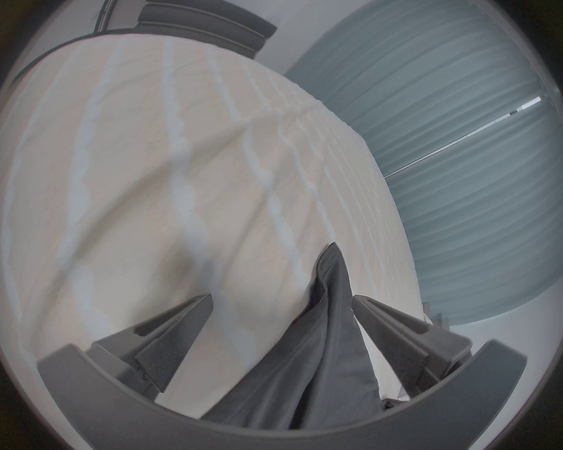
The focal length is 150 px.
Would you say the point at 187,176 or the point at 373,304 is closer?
the point at 373,304

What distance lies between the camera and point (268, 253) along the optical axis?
118mm

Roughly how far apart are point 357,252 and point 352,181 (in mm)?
183

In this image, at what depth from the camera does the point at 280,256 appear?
125mm

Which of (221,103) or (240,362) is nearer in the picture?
(240,362)

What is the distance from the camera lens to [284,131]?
198 mm

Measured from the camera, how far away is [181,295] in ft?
0.235

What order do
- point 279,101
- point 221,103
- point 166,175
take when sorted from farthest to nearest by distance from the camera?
point 279,101 > point 221,103 > point 166,175

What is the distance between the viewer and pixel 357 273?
20.0 centimetres

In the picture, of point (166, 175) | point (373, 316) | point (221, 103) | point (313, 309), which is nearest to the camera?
point (373, 316)

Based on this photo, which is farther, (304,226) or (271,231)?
(304,226)

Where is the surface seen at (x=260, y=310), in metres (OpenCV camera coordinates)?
(-0.014, 0.060, 0.098)

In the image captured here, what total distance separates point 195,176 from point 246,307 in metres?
0.098

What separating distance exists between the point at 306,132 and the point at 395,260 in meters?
0.446

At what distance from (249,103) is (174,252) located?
8.08 inches

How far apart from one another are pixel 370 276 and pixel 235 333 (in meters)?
0.234

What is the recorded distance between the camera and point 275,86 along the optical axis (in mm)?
258

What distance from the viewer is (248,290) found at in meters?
0.098

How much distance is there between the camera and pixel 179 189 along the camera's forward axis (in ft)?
0.291

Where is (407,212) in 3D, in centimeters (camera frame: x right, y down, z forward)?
(104.8, -9.7, 103.3)

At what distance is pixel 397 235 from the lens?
53.5cm

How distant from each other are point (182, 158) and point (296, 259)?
0.125 metres

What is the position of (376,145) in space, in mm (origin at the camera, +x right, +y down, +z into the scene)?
(807, -665, 1052)
